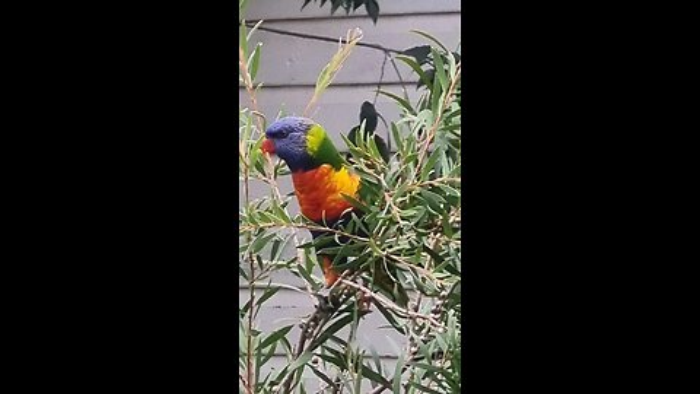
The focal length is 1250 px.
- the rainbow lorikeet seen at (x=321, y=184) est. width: 0.2 feet
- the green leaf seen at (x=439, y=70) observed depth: 4.4 feet
